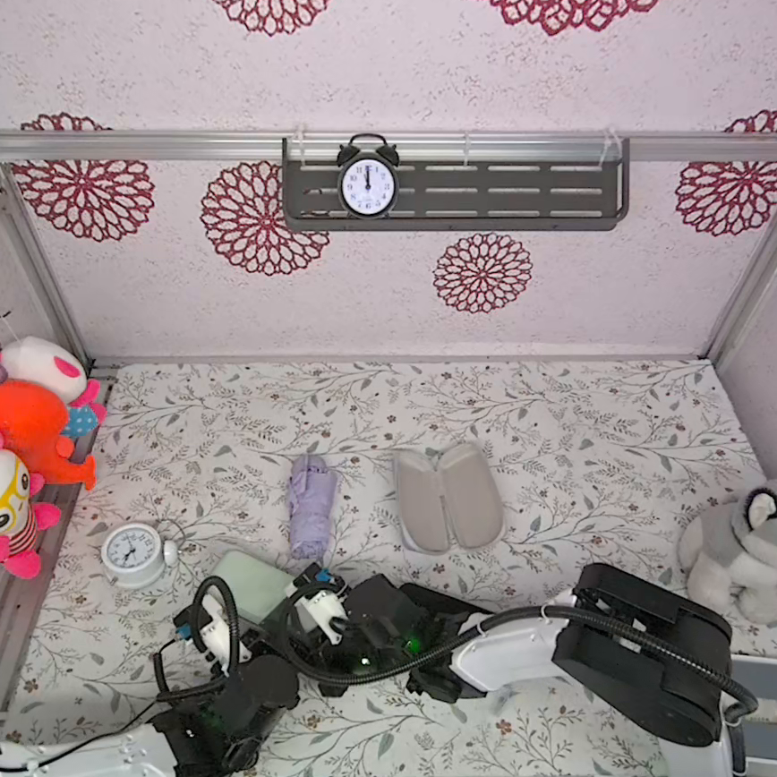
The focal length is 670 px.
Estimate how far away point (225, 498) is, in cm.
105.3
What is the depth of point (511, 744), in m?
0.821
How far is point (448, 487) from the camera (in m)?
1.066
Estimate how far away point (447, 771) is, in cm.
80.4
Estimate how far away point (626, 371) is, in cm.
123.5
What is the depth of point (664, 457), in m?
1.103
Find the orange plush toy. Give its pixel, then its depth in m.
(9, 414), 0.912 m
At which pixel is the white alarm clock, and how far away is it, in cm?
(132, 555), 94.5 cm
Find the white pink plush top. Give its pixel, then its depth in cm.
(58, 367), 96.0 cm
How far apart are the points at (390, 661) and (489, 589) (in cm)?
25.2
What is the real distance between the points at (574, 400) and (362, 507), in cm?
43.6
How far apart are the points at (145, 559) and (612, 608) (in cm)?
64.6
